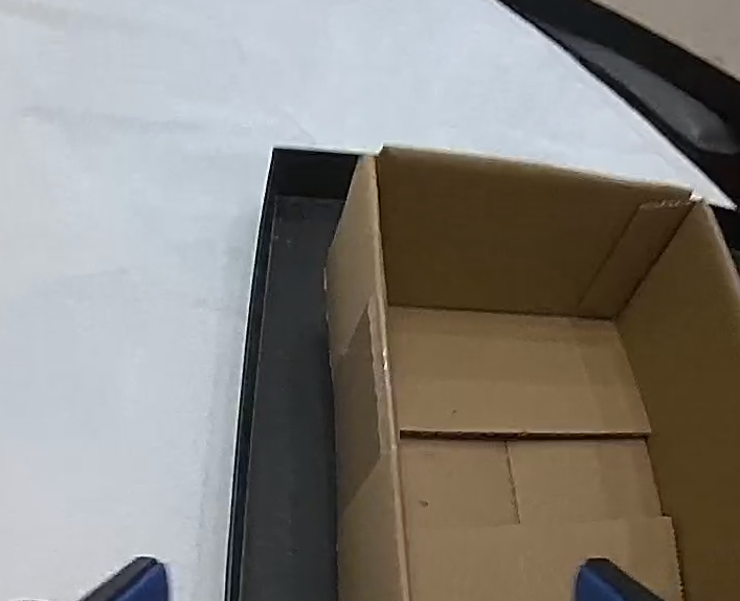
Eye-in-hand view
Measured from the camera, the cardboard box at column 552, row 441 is fourteen inches away.
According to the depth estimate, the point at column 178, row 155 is seventeen inches from the camera.
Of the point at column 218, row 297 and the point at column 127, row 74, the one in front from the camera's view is the point at column 218, row 297.
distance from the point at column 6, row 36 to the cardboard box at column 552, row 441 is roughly eighteen inches
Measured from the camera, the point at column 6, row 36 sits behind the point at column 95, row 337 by six inches.
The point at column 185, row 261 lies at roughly sixteen inches from the camera.
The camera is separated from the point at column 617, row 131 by twenty inches.
